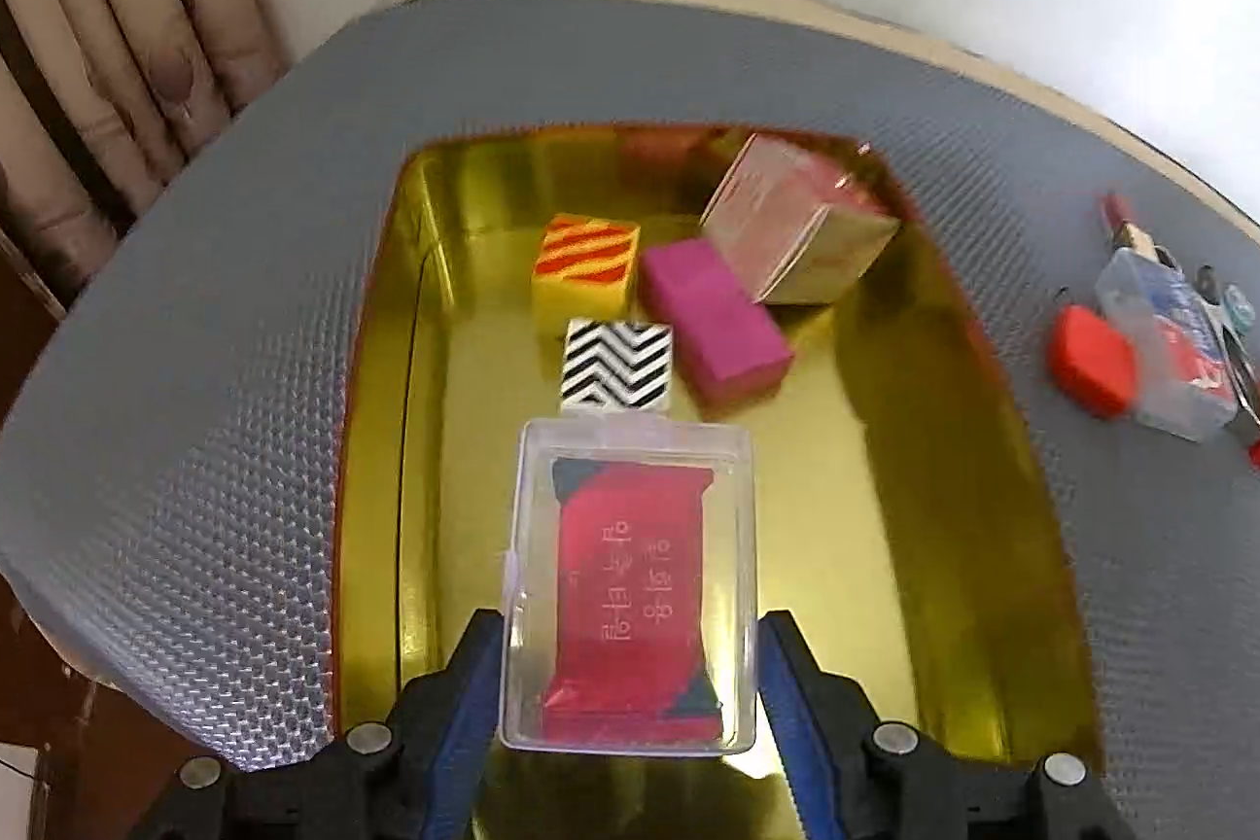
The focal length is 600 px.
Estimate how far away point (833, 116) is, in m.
0.283
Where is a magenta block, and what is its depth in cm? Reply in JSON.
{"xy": [719, 327], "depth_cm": 19.0}
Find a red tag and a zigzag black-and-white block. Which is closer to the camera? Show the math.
Red tag: pixel (1094, 361), depth: about 19.1 cm
Zigzag black-and-white block: pixel (619, 366), depth: about 15.7 cm
Comparison: 15.7 < 19.1
Answer: zigzag black-and-white block
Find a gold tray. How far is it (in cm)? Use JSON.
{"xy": [972, 531], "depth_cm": 16.1}
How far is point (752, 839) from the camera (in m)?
0.137
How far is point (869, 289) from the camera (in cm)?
20.3
